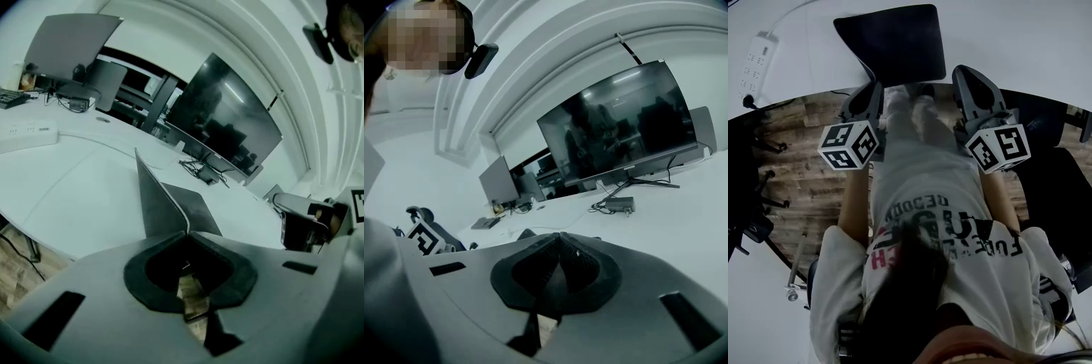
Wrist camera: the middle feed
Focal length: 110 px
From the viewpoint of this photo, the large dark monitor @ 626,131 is 30 centimeters away.
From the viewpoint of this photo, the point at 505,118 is 113 centimeters away.
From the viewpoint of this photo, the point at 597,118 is 34 centimeters away.
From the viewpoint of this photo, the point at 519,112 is 102 centimeters away.
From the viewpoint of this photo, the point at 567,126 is 41 centimeters away.
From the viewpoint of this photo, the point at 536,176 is 127 centimeters away.
